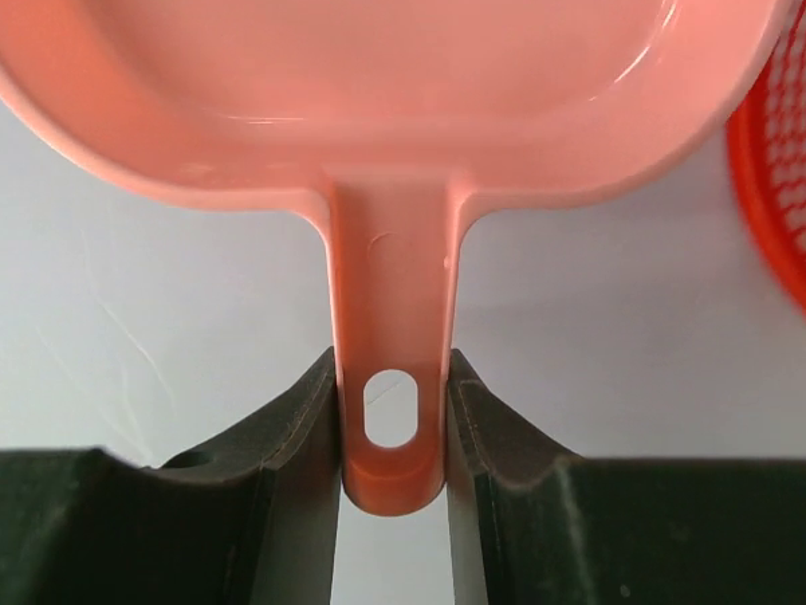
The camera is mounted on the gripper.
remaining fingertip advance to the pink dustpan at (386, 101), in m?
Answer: Around 0.029 m.
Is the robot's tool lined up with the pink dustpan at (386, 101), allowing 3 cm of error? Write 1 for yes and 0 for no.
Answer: 0
